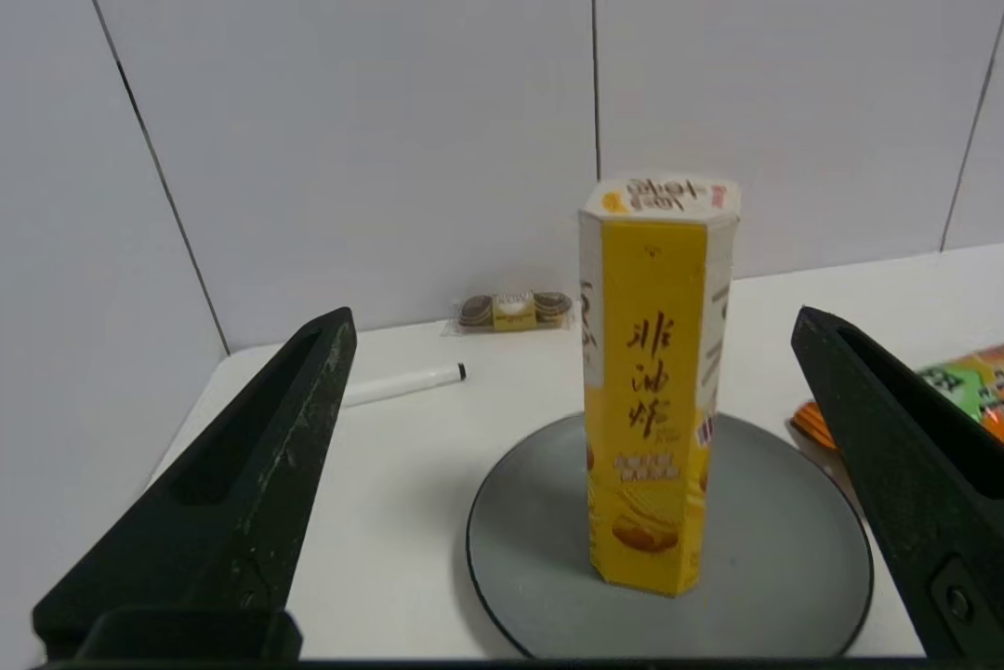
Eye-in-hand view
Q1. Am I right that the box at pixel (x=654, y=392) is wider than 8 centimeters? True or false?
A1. false

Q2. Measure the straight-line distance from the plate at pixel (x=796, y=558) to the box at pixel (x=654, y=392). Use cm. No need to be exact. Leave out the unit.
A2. 16

